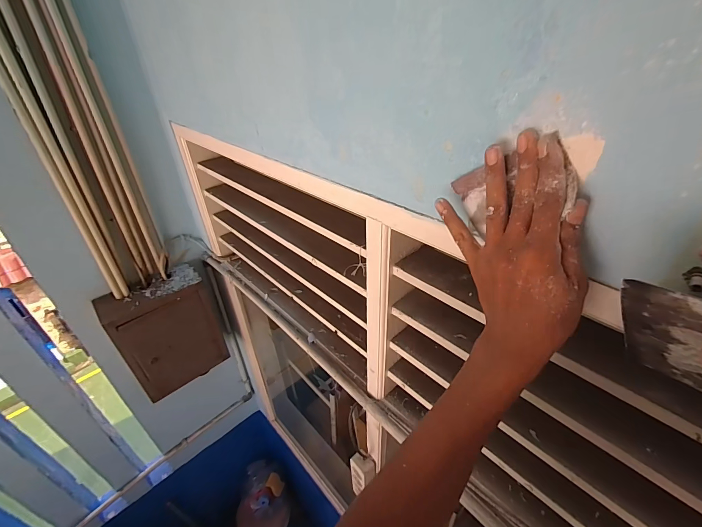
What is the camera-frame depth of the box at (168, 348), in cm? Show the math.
Opposite edges: (103, 295), (163, 399)
Real size across the line of sight ≈ 43.3 cm
Size in the image = √((163 − 103)² + (399 − 295)²) = 120 px
Focal length ≈ 320 px
Depth = focal length × real size ÷ size in the image = 320 × 43.3 ÷ 120 = 115.5 cm
